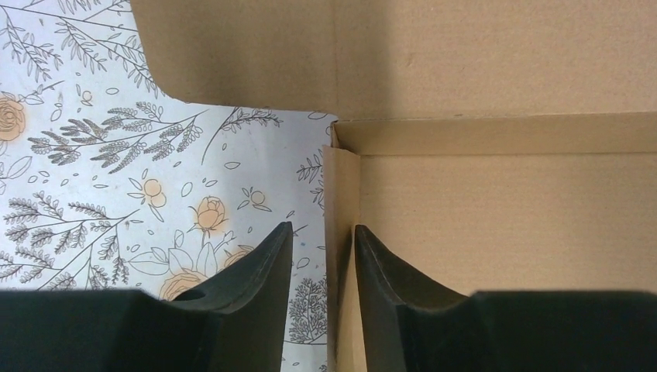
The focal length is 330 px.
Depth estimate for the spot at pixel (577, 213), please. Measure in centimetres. Approx. 16.6 cm.
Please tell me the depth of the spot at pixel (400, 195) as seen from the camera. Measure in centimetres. Approx. 17.5 cm.
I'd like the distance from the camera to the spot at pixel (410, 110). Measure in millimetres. Approx. 156 mm.
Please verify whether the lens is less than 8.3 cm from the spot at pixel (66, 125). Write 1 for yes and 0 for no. 0
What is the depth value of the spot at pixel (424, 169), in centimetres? Approx. 17.2 cm.
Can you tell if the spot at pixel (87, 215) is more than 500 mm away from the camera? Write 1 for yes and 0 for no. 0
